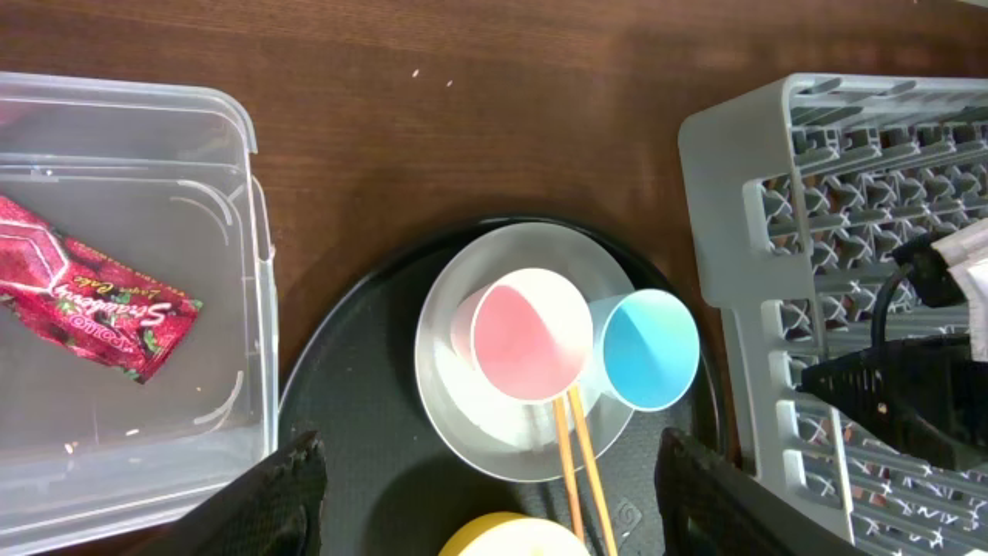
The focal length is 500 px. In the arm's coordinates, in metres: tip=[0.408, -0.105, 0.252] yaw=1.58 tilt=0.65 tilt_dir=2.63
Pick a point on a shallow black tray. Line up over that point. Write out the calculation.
Shallow black tray: pixel (406, 494)
Spot straight below the gripper: (355, 364)
Gap right in the picture ≈ 0.037 m
Gap up in the picture ≈ -0.089 m
Picture right, in the arm's axes = (cos(yaw), sin(yaw)) = (cos(1.58), sin(1.58)) = (-0.009, 1.000)
Picture up, in the arm's axes = (-sin(yaw), cos(yaw)) = (-1.000, -0.009)
Move = gap right · picture right + gap up · picture up = 0.037 · (-0.009, 1.000) + (-0.089) · (-1.000, -0.009) = (0.089, 0.038) m
Goal = tip + move = (0.408, -0.105) + (0.089, 0.038) = (0.497, -0.067) m
Length of the move = √(0.089² + 0.038²) = 0.097 m
Lined up already (within 0.02 m)? 0.097 ≥ 0.02, so no
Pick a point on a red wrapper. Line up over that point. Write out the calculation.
Red wrapper: pixel (98, 308)
Spot straight below the gripper: (355, 364)
Gap right in the picture ≈ -0.141 m
Gap up in the picture ≈ 0.034 m
Picture right, in the arm's axes = (cos(yaw), sin(yaw)) = (cos(1.58), sin(1.58)) = (-0.009, 1.000)
Picture up, in the arm's axes = (-sin(yaw), cos(yaw)) = (-1.000, -0.009)
Move = gap right · picture right + gap up · picture up = -0.141 · (-0.009, 1.000) + 0.034 · (-1.000, -0.009) = (-0.033, -0.141) m
Goal = tip + move = (0.408, -0.105) + (-0.033, -0.141) = (0.375, -0.246) m
Length of the move = √((-0.033)² + (-0.141)²) = 0.145 m
Lined up already (within 0.02 m)? 0.145 ≥ 0.02, so no
